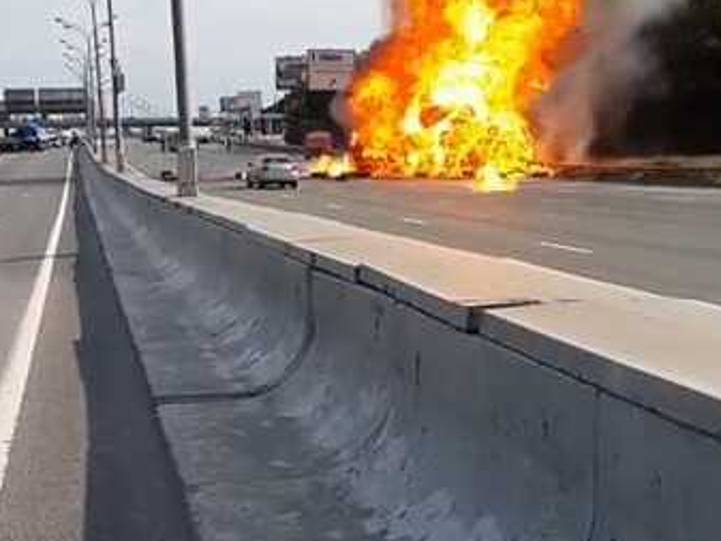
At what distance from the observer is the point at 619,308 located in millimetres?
6071

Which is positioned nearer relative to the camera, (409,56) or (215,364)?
(215,364)

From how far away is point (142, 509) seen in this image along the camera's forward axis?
6603 millimetres

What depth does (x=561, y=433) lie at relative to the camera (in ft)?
14.9

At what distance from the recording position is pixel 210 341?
12.2 m

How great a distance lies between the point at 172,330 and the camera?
13.3m

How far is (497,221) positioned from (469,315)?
23.8 metres

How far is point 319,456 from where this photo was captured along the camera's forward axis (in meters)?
7.42

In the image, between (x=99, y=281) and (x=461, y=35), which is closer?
(x=99, y=281)

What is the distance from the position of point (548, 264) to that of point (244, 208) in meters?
4.00

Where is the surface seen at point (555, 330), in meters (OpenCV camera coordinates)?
(0.69, 0.21, 5.04)

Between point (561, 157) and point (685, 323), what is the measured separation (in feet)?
194

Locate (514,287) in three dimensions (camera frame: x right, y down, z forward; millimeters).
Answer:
(750, 84, 6902)

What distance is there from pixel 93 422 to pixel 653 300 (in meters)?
3.84

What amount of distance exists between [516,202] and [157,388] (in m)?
28.7

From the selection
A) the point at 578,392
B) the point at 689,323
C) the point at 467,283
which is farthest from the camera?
the point at 467,283

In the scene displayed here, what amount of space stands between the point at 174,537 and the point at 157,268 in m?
13.3

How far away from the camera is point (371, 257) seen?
348 inches

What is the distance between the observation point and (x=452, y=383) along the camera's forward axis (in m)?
5.90

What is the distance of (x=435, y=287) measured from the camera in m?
6.66

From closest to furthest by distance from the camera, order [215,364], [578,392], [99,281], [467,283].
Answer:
[578,392] < [467,283] < [215,364] < [99,281]

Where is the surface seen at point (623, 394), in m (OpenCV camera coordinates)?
(0.76, 0.36, 4.07)
